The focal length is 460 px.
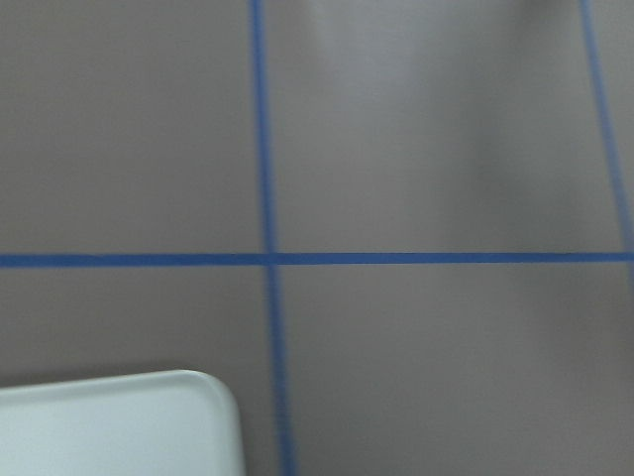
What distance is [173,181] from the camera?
373mm

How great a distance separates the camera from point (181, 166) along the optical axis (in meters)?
0.377

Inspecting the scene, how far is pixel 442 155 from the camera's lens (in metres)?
0.451

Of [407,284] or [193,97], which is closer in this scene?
[193,97]

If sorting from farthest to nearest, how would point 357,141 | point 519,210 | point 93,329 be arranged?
point 519,210 → point 357,141 → point 93,329

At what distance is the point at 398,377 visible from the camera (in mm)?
402

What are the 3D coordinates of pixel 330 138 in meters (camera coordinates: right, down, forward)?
(0.012, -0.093, 0.419)

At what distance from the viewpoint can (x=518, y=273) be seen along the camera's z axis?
455mm

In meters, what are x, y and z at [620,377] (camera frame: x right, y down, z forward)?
(0.310, 0.140, 0.470)

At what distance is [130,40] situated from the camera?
380 mm

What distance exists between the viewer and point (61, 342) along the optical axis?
333 millimetres

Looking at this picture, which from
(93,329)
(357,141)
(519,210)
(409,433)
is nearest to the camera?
(93,329)

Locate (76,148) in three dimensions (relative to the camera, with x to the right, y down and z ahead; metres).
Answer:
(-0.186, -0.071, 0.356)

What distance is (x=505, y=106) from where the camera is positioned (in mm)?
483

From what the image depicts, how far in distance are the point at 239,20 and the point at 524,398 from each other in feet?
1.429

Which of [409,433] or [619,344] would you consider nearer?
[409,433]

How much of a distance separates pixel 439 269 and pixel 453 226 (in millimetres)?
45

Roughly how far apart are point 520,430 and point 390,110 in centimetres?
32.4

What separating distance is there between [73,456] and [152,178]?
21.1 centimetres

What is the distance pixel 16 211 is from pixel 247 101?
199mm

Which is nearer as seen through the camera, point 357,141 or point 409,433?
point 409,433

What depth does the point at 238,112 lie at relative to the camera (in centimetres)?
39.8

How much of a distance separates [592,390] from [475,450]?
14.5 centimetres
